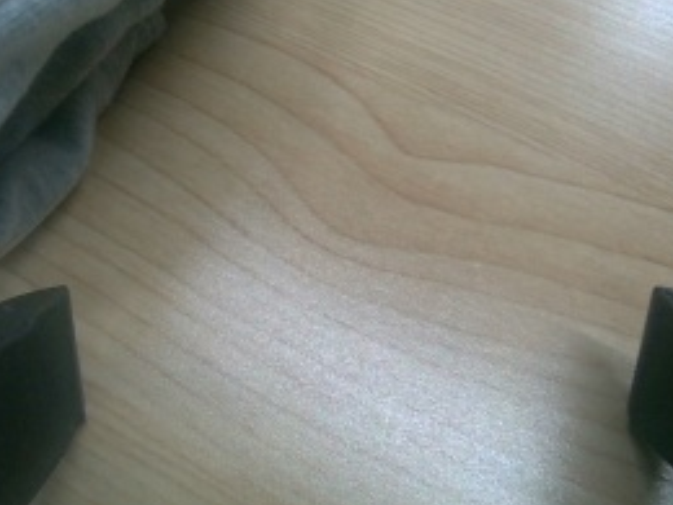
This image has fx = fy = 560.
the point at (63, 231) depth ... 110 mm
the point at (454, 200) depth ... 118 mm
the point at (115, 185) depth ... 116 mm
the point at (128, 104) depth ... 126 mm
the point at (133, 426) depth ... 93 mm
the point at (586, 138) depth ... 127 mm
